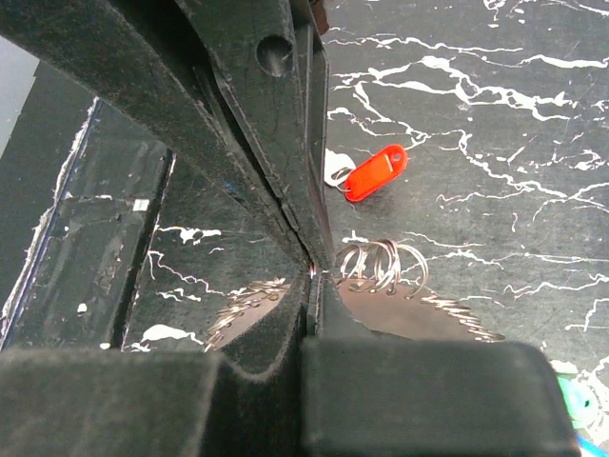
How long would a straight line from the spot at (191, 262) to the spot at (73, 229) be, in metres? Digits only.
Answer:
0.086
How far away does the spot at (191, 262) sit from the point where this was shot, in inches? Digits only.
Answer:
10.4
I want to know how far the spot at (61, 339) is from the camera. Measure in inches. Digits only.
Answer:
10.0
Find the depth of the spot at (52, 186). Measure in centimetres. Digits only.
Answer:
29.7
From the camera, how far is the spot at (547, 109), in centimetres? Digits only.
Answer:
28.6
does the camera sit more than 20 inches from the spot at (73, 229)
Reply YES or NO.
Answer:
NO
